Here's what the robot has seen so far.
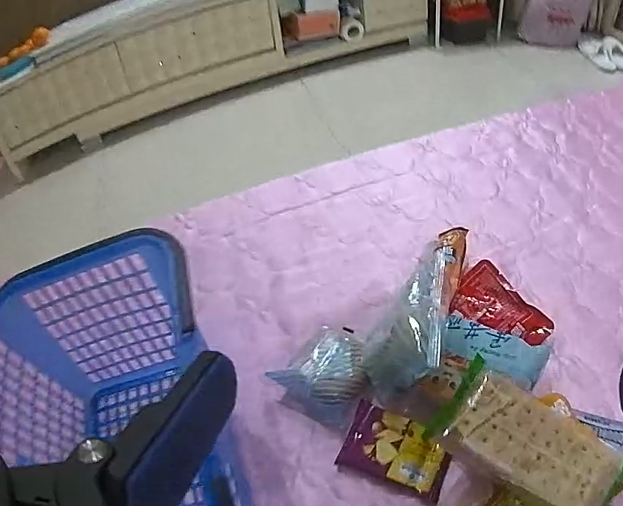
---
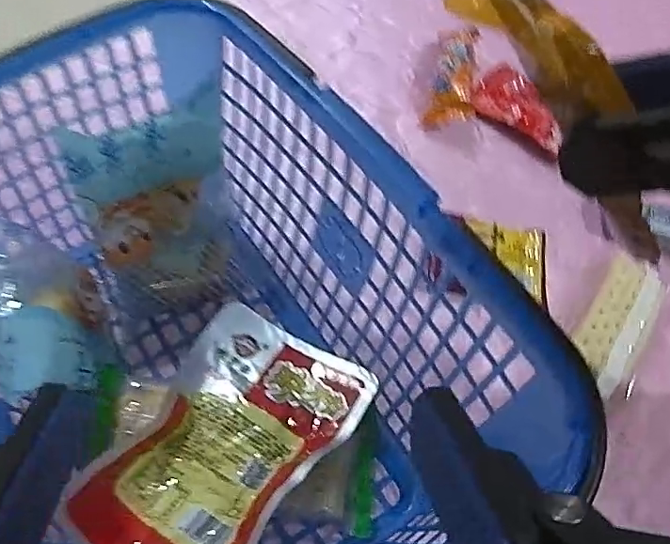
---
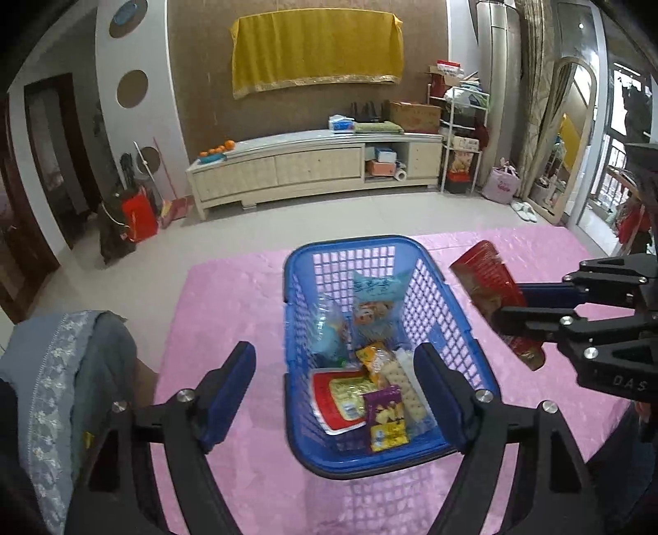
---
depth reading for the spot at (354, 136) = 137.0 cm
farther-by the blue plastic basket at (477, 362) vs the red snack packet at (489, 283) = 5.8 cm
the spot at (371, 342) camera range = 34.2 cm
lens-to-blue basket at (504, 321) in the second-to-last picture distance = 16.7 cm
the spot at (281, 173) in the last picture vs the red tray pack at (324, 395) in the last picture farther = The spot at (281, 173) in the last picture
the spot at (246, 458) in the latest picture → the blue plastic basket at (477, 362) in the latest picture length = 27.9 cm
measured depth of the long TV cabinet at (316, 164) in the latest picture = 145.5 cm
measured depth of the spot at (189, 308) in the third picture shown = 41.1 cm
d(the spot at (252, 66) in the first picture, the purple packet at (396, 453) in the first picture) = 147.4 cm
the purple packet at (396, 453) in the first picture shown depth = 28.2 cm
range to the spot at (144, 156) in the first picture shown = 139.3 cm
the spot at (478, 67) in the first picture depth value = 146.3 cm
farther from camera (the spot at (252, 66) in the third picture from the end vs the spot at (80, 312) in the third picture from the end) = The spot at (252, 66) in the third picture from the end
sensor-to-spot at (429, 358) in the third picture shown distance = 9.7 cm
